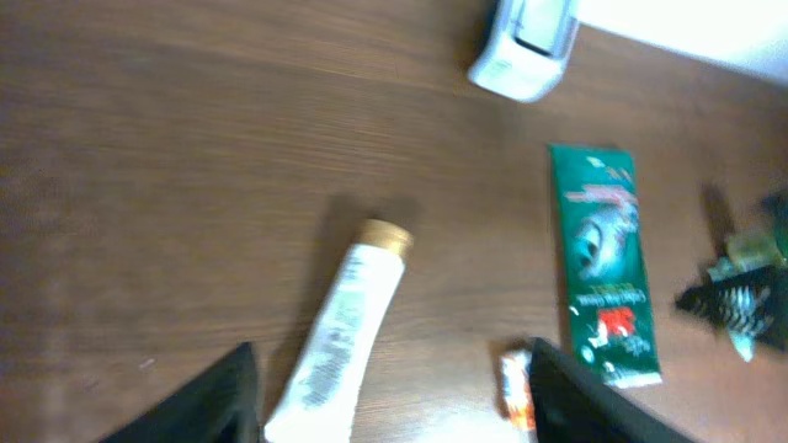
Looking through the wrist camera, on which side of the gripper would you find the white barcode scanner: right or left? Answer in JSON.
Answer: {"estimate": "right"}
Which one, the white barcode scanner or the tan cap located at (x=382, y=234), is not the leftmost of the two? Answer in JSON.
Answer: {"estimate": "the white barcode scanner"}
